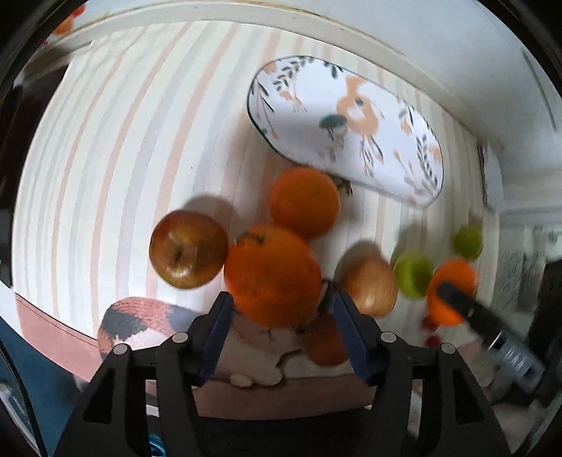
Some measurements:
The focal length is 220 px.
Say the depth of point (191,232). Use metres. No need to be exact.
About 0.14 metres.
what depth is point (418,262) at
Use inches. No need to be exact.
About 8 inches.
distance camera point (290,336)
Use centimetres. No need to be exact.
About 21 centimetres.
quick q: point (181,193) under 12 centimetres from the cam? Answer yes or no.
No.
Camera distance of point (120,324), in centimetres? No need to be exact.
About 17 centimetres.
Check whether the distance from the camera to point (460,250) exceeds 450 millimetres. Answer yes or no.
No.
